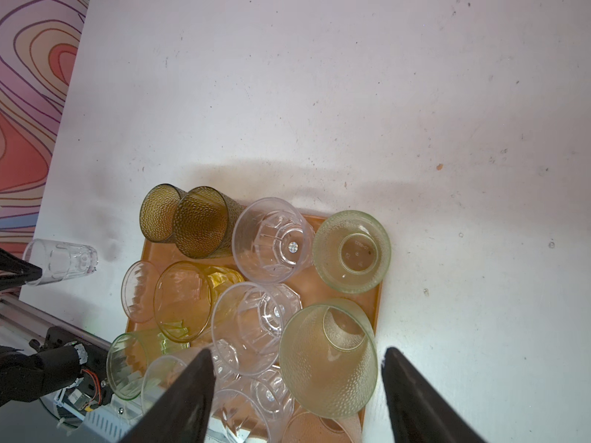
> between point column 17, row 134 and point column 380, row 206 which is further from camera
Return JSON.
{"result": "point column 17, row 134"}
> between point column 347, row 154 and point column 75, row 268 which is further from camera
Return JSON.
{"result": "point column 75, row 268"}
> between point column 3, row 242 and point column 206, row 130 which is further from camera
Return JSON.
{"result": "point column 3, row 242"}
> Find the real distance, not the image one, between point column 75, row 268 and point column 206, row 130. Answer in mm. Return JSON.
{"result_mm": 300}
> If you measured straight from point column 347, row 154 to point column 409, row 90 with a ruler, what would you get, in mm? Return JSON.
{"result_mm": 106}
